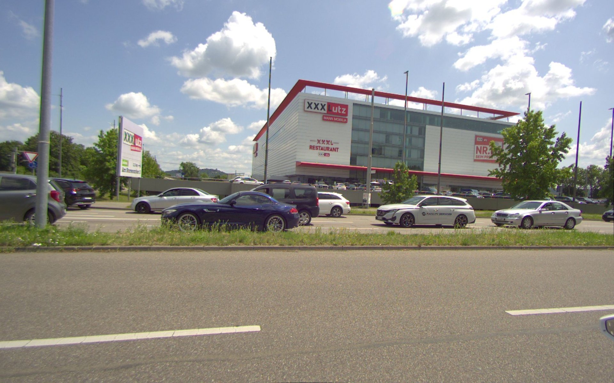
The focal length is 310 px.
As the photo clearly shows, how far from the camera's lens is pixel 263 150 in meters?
25.0

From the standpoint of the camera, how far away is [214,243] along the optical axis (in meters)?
6.73

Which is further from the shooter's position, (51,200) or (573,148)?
(573,148)

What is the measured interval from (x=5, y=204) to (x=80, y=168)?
32387mm

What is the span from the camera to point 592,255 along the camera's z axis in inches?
304

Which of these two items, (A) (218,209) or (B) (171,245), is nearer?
(B) (171,245)

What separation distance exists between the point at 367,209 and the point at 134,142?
1995cm

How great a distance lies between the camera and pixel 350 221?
15.3 metres

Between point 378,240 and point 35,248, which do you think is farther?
point 378,240

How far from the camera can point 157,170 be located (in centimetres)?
6202

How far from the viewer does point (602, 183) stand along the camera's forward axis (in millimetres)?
38364

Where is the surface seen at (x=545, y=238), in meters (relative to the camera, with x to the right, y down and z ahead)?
(6.85, 1.24, 9.15)

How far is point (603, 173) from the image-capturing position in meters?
37.8

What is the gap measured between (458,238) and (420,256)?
2092 millimetres

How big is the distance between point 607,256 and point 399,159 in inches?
1080

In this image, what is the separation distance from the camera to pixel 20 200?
865 cm

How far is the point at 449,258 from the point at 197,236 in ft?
17.8

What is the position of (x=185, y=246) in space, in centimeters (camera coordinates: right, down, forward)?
(-249, 103, 636)

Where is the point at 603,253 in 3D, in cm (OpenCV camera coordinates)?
(757, 147, 811)

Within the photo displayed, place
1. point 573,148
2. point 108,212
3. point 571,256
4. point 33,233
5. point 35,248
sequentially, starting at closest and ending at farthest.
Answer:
point 35,248 < point 33,233 < point 571,256 < point 108,212 < point 573,148

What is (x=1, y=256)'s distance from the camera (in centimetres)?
534

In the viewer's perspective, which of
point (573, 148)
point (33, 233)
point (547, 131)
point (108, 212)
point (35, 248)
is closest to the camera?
point (35, 248)

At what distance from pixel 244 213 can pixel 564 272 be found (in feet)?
24.7
